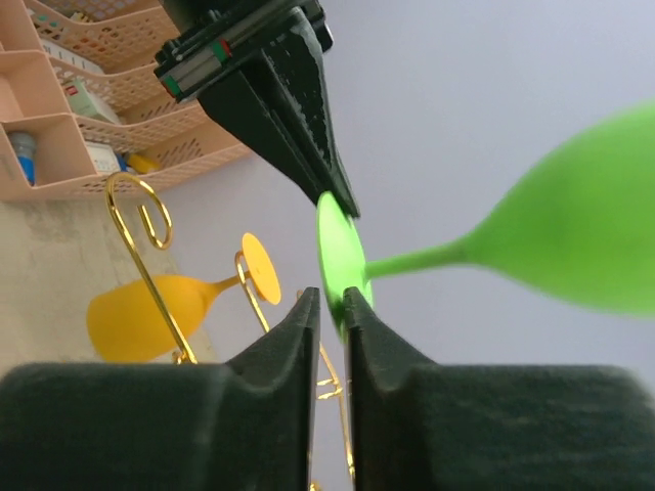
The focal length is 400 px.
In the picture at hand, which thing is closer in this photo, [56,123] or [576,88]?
[56,123]

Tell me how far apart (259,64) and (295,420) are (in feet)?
0.450

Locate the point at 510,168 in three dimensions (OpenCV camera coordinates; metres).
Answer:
(0.317, -0.149, 0.721)

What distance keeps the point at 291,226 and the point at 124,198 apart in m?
0.300

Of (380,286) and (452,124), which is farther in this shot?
(380,286)

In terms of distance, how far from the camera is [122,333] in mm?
369

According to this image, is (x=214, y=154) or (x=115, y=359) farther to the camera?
(x=214, y=154)

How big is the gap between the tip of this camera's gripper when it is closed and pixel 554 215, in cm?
9.2

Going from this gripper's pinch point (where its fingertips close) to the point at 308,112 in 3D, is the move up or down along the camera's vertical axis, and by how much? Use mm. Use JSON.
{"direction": "up", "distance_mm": 73}

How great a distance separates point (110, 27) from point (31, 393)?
2.562ft

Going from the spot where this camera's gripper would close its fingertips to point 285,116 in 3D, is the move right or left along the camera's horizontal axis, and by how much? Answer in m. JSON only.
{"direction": "left", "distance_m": 0.019}

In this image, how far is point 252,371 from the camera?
0.074m

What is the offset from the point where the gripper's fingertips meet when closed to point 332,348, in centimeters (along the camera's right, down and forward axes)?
(-0.3, 17.9, 65.8)

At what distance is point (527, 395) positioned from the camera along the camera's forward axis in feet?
0.108

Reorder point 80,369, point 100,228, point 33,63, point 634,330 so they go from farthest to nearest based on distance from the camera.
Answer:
point 634,330 → point 100,228 → point 33,63 → point 80,369

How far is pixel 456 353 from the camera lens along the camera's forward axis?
79.2cm

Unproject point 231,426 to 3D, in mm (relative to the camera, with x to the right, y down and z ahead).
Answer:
(-11, 18, 41)

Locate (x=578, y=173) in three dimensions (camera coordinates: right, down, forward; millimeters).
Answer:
(91, -29, 148)

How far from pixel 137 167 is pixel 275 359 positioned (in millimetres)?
759

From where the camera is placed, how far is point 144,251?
0.710 m

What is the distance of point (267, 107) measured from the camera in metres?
0.164

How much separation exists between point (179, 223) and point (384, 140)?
42.7cm

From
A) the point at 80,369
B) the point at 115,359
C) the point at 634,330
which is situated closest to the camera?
the point at 80,369

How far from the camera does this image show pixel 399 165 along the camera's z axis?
0.744 metres

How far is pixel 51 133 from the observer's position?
1.675ft

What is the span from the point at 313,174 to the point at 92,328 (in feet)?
1.005

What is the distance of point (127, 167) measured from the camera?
712 millimetres
